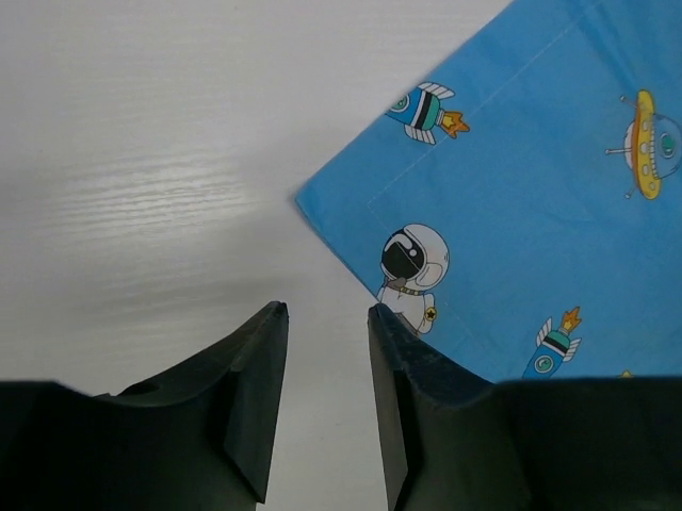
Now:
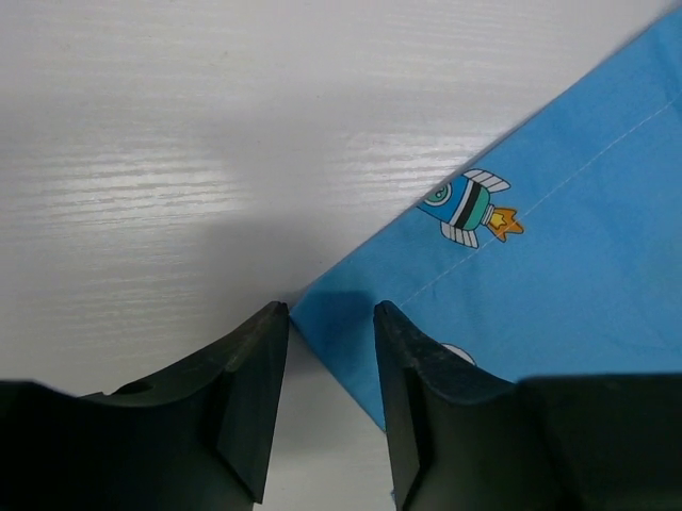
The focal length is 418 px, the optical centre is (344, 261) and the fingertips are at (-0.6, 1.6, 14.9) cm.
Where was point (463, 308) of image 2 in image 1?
[429, 193]
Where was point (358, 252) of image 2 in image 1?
[345, 152]
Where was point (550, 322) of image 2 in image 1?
[499, 202]
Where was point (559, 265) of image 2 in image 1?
[502, 156]
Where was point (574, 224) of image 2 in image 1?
[511, 123]
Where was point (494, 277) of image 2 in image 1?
[451, 167]
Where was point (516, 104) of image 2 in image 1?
[454, 33]
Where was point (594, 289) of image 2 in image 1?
[532, 174]
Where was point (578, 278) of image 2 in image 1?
[518, 166]
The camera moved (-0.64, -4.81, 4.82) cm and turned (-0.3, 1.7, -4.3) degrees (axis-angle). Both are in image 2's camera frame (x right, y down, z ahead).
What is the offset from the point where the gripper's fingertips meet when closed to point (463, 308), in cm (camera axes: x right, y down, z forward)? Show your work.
Same point in image 1: (429, 193)
Lens distortion: small
With the camera's turn undone = (429, 193) rotated by (0.3, -1.7, 4.3) degrees = (421, 197)
Parallax in y = 197 − 308 = -111 px
Pixels from centre = 197 − 261 = -64 px
Depth = (focal length × move down − pixels from centre × move ahead) / parallax = (418 × (-4.81) − (-64) × 4.82) / (-111) = (-2010.58 − (-308.48)) / (-111) = -1702.1 / (-111) = 15.3 cm
Right of the camera = (x − centre x) × depth / focal length = (463 − 344) × 15.3 / 418 = 4.4 cm
Down from the camera = (y − centre y) × depth / focal length = (308 − 261) × 15.3 / 418 = 1.7 cm
Offset = (right, down, depth) − fingertips = (4.4, 1.7, 15.3) − (-0.6, 1.6, 14.9) = (5.0, 0.1, 0.4) cm
Between the fingers? maybe
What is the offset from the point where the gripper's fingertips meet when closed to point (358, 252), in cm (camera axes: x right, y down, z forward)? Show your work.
Same point in image 1: (345, 152)
Lens distortion: small
With the camera's turn undone = (345, 152) rotated by (0.3, -1.7, 4.3) degrees = (341, 150)
Parallax in y = 150 − 252 = -102 px
Pixels from centre = 150 − 261 = -111 px
Depth = (focal length × move down − pixels from centre × move ahead) / parallax = (418 × (-4.81) − (-111) × 4.82) / (-102) = (-2010.58 − (-535.02)) / (-102) = -1475.56 / (-102) = 14.5 cm
Right of the camera = (x − centre x) × depth / focal length = (358 − 344) × 14.5 / 418 = 0.5 cm
Down from the camera = (y − centre y) × depth / focal length = (252 − 261) × 14.5 / 418 = -0.3 cm
Offset = (right, down, depth) − fingertips = (0.5, -0.3, 14.5) − (-0.6, 1.6, 14.9) = (1.1, -1.9, -0.4) cm
Between the fingers? maybe
